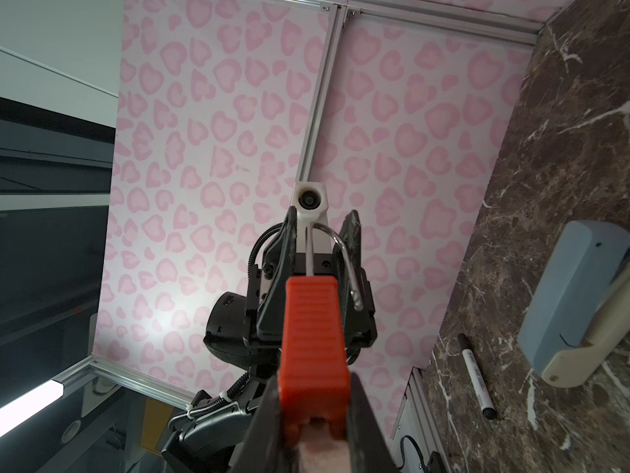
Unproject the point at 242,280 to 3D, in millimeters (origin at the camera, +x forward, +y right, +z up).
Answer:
(736, -200, -113)

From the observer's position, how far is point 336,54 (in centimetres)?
62.1

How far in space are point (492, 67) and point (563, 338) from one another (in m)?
0.560

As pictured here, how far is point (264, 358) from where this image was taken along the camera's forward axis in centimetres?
27.6

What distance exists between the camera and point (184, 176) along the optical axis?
0.726 meters

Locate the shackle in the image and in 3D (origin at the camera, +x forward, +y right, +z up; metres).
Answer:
(352, 276), at (0.163, 0.023, -0.023)

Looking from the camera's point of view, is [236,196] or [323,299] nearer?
[323,299]

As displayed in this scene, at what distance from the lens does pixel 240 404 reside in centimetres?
32.6

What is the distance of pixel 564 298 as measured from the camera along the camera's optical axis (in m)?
0.236

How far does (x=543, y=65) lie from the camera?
1.527 feet

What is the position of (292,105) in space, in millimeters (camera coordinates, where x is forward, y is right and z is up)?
(654, -57, 299)

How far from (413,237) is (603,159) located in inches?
14.65

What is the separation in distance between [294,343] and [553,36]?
0.655 meters

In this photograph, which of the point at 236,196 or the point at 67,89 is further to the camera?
the point at 67,89

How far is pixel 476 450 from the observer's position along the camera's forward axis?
38.0 centimetres

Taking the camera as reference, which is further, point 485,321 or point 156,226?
point 156,226

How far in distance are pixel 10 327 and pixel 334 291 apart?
2926mm

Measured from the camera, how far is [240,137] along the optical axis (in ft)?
2.250
